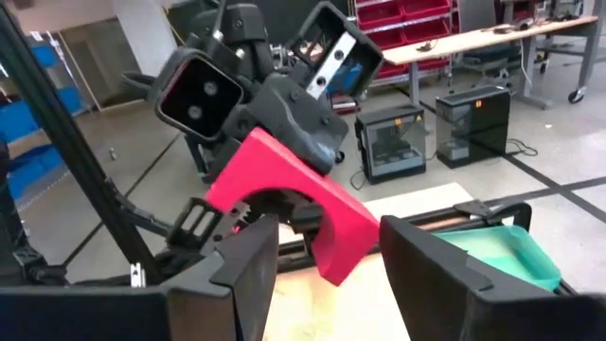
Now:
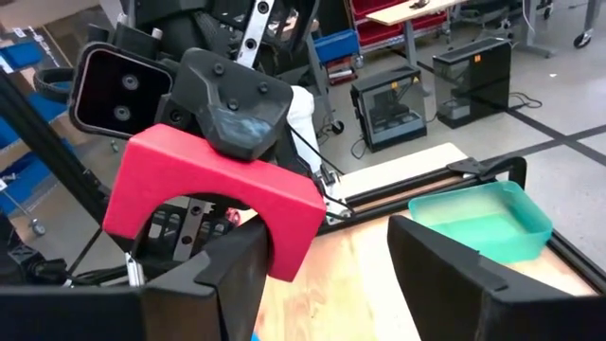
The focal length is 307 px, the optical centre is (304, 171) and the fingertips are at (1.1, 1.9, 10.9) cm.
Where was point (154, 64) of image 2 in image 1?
[233, 78]
